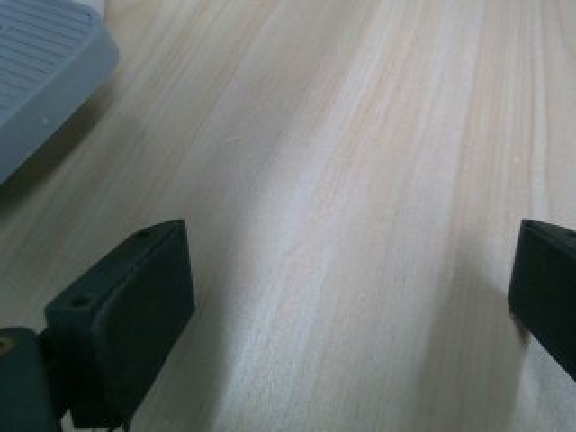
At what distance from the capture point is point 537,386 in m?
0.089

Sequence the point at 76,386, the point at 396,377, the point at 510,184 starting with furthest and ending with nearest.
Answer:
the point at 510,184 → the point at 396,377 → the point at 76,386

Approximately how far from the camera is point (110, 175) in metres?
0.124

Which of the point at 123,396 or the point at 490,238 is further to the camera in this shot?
the point at 490,238

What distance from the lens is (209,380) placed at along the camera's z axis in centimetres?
9.4

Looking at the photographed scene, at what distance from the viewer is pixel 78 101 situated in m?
0.106

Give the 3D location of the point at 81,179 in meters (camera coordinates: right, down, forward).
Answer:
(-0.063, -0.011, 0.123)

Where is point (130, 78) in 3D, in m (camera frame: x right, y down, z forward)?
(-0.056, -0.049, 0.143)

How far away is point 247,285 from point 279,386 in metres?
0.027

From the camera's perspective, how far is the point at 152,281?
0.073 metres

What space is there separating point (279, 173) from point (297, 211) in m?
0.014

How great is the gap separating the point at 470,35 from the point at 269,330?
134mm

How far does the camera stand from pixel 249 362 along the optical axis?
95 millimetres

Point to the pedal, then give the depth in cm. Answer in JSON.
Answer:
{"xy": [4, 89], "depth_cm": 9.7}

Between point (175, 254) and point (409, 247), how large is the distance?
0.205ft

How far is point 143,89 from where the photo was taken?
0.141 m

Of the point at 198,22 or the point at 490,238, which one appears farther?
the point at 198,22

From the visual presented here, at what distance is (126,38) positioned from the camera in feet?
0.503
